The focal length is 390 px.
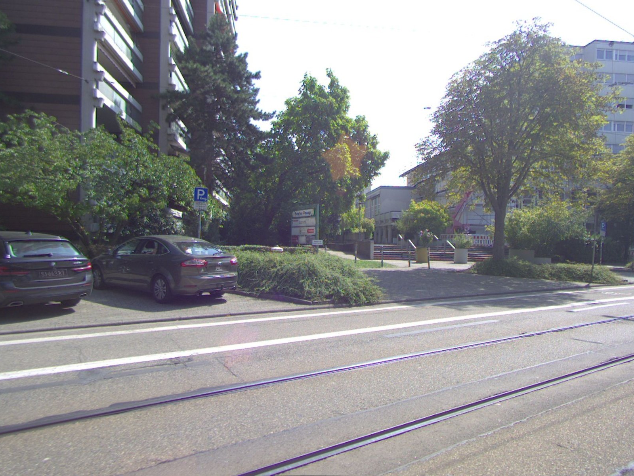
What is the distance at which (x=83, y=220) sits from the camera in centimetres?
1654

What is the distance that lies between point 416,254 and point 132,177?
18.5m

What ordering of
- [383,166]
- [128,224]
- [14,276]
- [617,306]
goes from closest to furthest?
[14,276] < [617,306] < [128,224] < [383,166]

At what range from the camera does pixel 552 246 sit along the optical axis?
3234cm

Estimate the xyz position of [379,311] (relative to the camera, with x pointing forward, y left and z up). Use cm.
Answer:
(832, -133, -150)

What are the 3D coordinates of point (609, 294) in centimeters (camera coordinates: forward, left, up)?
(1221, -902, -167)

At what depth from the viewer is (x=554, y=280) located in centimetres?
1614

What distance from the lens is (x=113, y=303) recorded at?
8222 mm

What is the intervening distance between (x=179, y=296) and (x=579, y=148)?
17.3m

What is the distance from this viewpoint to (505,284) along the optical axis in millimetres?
14130

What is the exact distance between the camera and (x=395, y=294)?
10724 millimetres

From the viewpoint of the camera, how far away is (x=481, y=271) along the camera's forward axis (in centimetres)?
1787

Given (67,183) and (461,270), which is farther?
(461,270)

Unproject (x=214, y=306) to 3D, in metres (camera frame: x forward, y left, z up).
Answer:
(8.24, 2.18, -1.40)

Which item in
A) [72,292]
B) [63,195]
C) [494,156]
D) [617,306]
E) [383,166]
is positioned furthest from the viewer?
[383,166]

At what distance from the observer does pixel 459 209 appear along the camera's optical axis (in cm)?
3790

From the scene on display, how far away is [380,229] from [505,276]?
121ft

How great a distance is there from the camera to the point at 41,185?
38.9 feet

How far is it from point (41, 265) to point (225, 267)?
11.7ft

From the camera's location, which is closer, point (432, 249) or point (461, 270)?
point (461, 270)

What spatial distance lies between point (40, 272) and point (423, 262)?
62.4 ft

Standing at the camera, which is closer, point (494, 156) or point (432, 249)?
point (494, 156)

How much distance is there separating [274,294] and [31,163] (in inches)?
342
